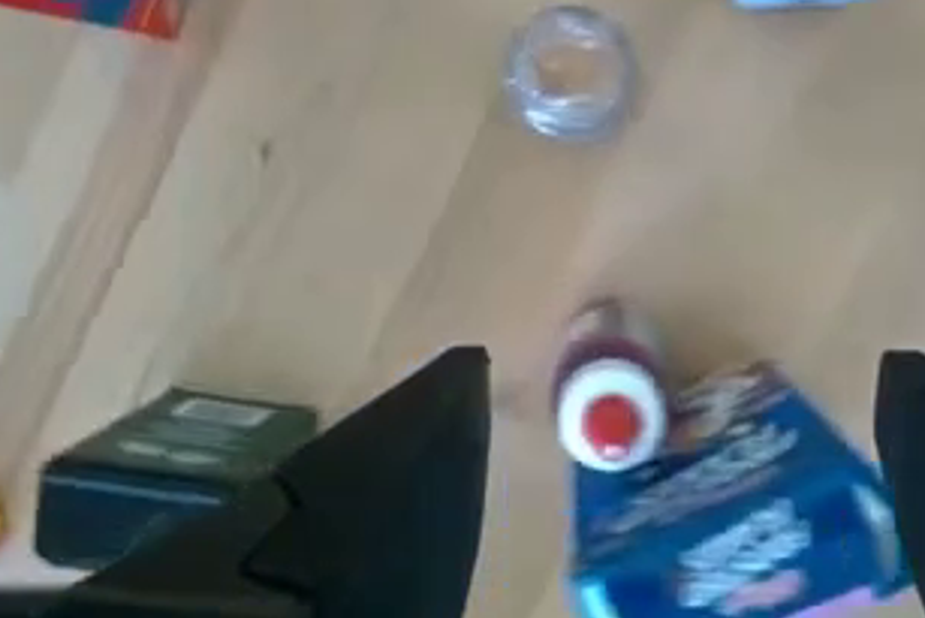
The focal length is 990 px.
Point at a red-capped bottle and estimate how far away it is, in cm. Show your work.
Position in the image: (610, 396)
Edges: (555, 385), (661, 385)
Apparent size = 661 - 555 = 106 px
Real size ~ 2.9 cm
Distance from the camera = focal length * real size / apparent size = 990 * 2.9 / 106 = 27.1 cm
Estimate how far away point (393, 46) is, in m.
0.343
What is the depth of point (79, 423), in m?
0.354
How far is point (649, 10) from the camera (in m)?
0.342
